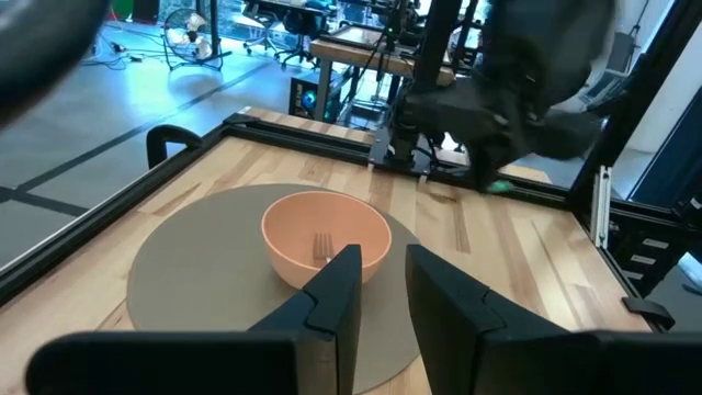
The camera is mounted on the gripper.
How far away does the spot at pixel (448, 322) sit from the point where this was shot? ~7 centimeters
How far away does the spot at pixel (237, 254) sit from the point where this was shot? ~45 centimeters
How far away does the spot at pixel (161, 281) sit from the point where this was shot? ~40 centimeters
